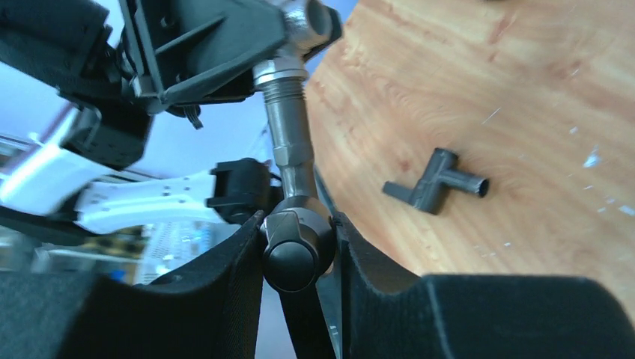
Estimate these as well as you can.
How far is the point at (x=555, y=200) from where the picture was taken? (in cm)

I'd say 24.4 cm.

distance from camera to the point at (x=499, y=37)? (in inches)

12.8 in.

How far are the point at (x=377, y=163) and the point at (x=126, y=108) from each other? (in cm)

roughly 28.5 cm

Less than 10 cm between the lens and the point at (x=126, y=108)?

no

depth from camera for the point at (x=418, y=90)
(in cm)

About 39.5 cm from the camera.

